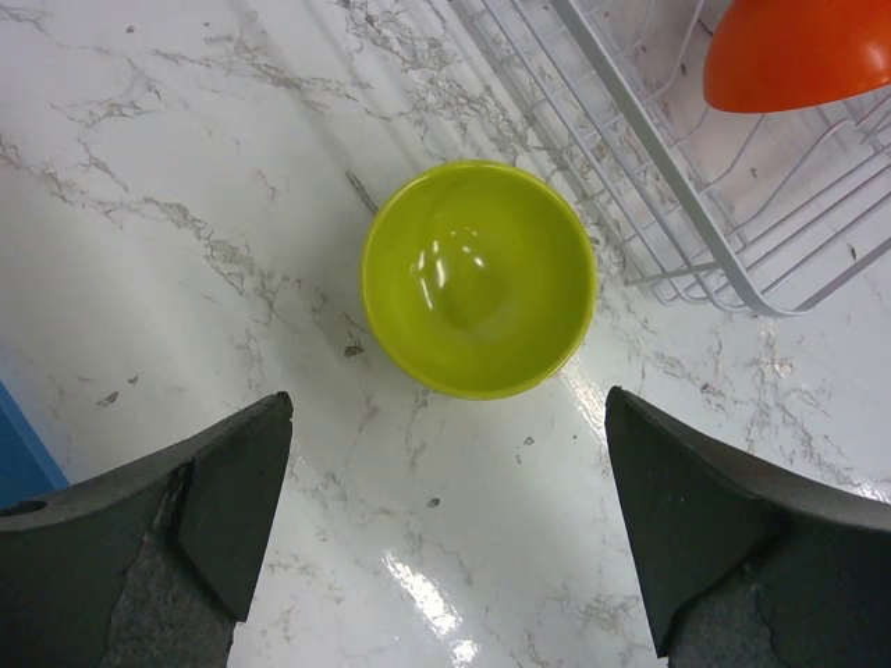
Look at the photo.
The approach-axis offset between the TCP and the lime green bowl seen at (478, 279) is 13.1 cm.
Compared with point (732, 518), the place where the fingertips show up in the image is higher.
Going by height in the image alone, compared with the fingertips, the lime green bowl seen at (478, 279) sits higher.
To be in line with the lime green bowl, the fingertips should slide 1.5 cm right.
